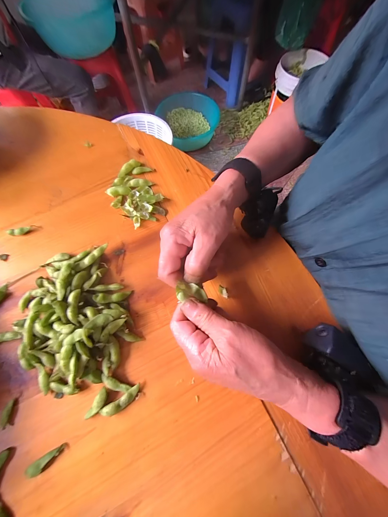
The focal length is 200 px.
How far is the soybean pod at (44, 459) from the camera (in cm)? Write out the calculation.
Edges: (27, 476), (67, 443)
Real span: about 5.3 cm
Apparent span = sqrt((67 - 27)^2 + (476 - 443)^2) = 52 px
Depth = focal length * real span / apparent span = 200 * 5.3 / 52 = 20.4 cm
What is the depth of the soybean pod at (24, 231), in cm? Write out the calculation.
Edges: (6, 233), (38, 227)
Real span: about 4.8 cm
Apparent span = sqrt((38 - 6)^2 + (233 - 227)^2) = 33 px
Depth = focal length * real span / apparent span = 200 * 4.8 / 33 = 29.1 cm
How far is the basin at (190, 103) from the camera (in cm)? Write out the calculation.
Edges: (155, 114), (220, 114)
Real span: about 41.7 cm
Apparent span = 220 - 155 = 65 px
Depth = focal length * real span / apparent span = 200 * 41.7 / 65 = 128.3 cm
